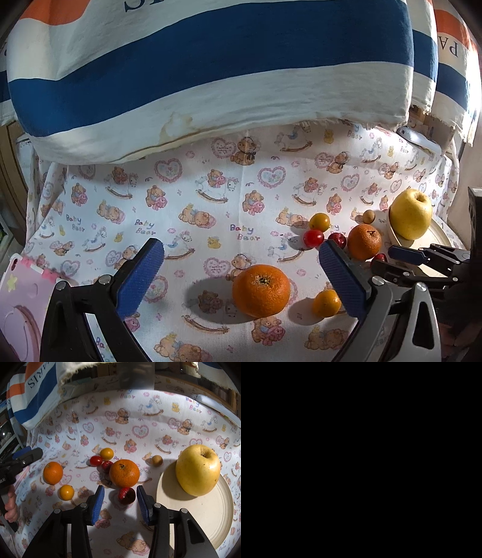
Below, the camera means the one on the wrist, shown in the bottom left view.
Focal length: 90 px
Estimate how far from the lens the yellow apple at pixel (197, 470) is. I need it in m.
0.088 m.
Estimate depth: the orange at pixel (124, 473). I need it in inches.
5.3 in.
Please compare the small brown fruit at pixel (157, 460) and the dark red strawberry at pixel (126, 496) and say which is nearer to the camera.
The dark red strawberry.
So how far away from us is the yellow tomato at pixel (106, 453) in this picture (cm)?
19.2 cm.
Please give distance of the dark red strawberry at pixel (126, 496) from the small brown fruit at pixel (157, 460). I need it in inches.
3.8 in.
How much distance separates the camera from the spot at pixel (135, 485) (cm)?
15.7 cm.
